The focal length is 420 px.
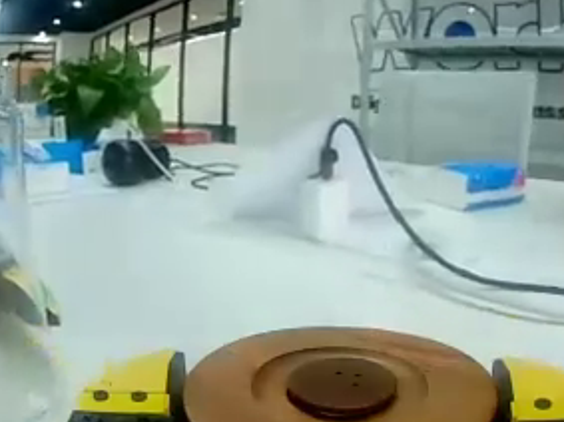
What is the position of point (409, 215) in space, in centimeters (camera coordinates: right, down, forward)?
(16.9, 0.8, 54.4)

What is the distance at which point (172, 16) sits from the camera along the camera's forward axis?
17.284 ft

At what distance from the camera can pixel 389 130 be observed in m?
1.159

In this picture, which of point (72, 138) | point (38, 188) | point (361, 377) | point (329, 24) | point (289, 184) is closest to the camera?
point (361, 377)

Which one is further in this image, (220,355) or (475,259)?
(475,259)

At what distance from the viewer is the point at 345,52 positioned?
9.852 feet

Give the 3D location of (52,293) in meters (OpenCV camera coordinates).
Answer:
(-0.189, 0.071, 0.306)

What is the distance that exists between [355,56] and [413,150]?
210.2 cm

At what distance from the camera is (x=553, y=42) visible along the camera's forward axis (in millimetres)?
1475

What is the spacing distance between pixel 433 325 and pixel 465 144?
33.27 inches

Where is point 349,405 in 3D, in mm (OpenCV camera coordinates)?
(12, 41, 81)

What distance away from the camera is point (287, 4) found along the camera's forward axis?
305.2 centimetres

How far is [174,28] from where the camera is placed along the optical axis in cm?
523.6

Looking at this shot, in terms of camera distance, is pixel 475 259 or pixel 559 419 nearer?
pixel 559 419

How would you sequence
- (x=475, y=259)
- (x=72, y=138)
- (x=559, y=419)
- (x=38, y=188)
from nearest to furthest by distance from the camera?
(x=559, y=419)
(x=475, y=259)
(x=38, y=188)
(x=72, y=138)

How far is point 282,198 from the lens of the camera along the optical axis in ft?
1.666

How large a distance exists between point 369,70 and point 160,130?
1548 mm

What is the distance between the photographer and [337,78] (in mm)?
3093

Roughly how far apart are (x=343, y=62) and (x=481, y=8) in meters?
1.133

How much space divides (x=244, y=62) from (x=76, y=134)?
2836 millimetres

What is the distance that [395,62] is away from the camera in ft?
8.755

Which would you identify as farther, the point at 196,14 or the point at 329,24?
the point at 196,14

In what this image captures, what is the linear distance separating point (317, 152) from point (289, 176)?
0.144 ft
